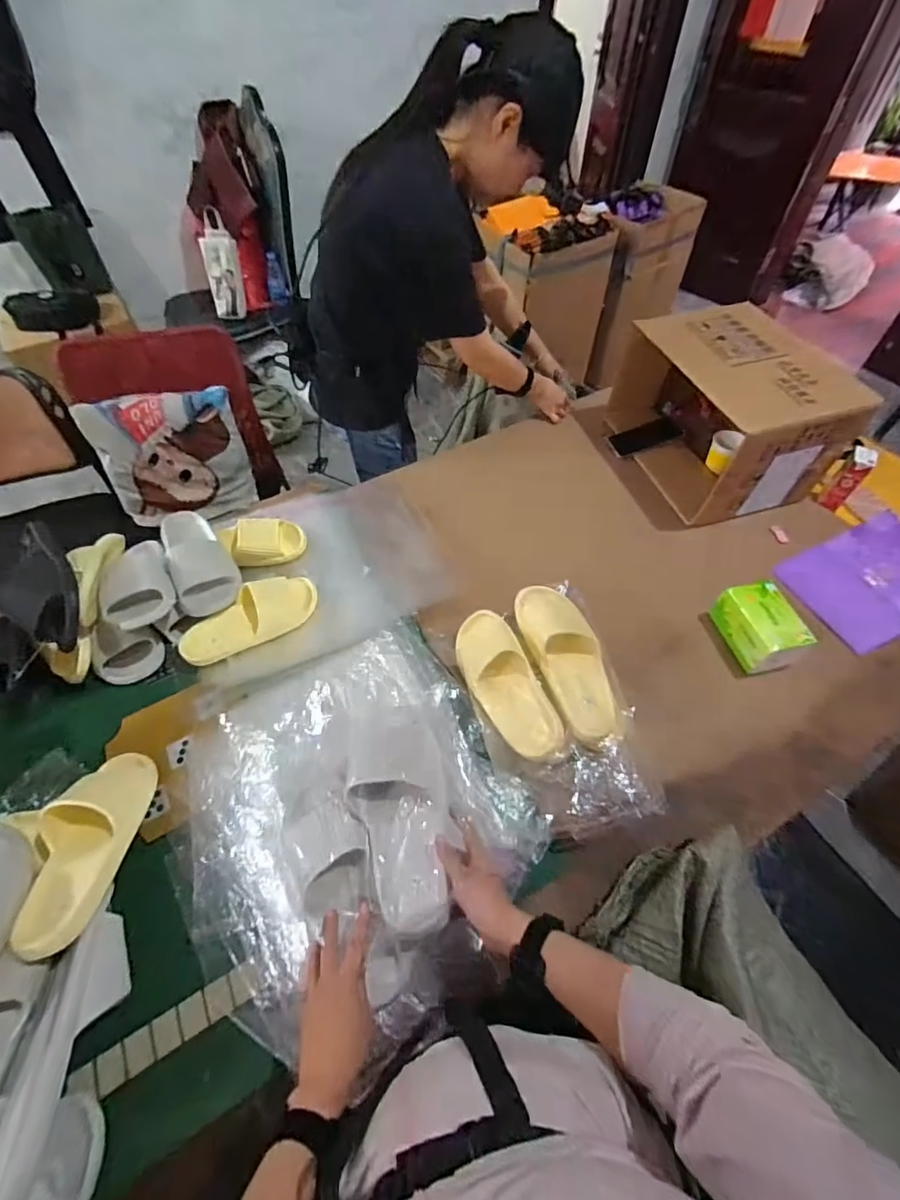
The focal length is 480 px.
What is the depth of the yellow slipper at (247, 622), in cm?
84.6
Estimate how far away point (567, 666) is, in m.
0.697
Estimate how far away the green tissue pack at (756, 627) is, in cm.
80.4
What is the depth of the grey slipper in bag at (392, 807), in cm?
59.7
